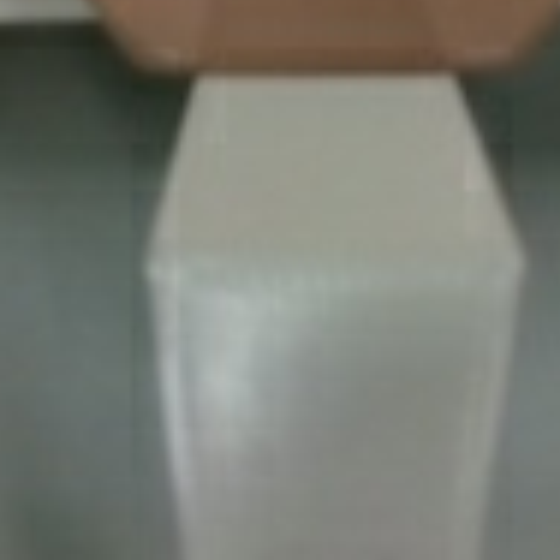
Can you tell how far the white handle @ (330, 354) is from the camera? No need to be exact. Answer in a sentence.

Seen from the camera, the white handle @ (330, 354) lies at a depth of 48 mm.

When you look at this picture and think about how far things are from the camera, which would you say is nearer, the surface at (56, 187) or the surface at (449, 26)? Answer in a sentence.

Out of the surface at (56, 187) and the surface at (449, 26), closest to the camera is the surface at (449, 26).

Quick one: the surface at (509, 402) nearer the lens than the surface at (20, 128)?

No.

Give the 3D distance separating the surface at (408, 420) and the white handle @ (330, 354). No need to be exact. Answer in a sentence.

Between the surface at (408, 420) and the white handle @ (330, 354), the distance is 6 mm.

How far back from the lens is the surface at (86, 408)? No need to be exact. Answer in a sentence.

As far as I can tell, the surface at (86, 408) is 150 mm from the camera.

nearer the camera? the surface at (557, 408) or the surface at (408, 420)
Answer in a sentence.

Comparing the surface at (557, 408) with the surface at (408, 420), the nearer to the camera is the surface at (408, 420).

